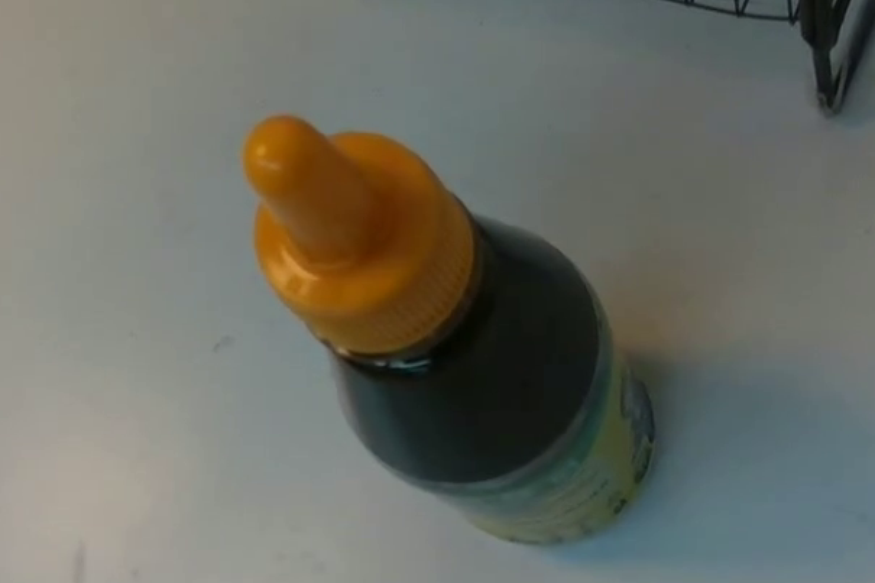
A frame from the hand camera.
Q: will need to grip the orange nozzle cap at pixel (365, 236), how wide is it
A: 15 millimetres B: 69 millimetres C: 32 millimetres D: 7 millimetres
A: C
Q: I want to know how far the orange nozzle cap at pixel (365, 236) is from the camera.
A: 137 millimetres B: 202 millimetres
A: B
